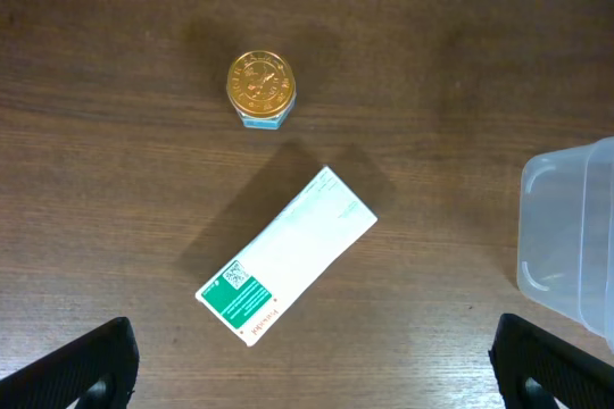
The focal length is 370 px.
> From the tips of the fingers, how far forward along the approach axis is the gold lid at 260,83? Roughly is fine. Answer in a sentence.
The gold lid at 260,83 lies ahead of the gripper tips, along the gripper axis, by 156 millimeters.
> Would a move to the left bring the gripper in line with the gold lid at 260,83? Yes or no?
Yes.
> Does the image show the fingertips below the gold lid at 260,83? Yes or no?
Yes.
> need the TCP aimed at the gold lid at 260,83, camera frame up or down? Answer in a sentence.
Aiming the end effector at the gold lid at 260,83 requires, in the camera image, a move up.
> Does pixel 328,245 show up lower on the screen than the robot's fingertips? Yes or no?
No.
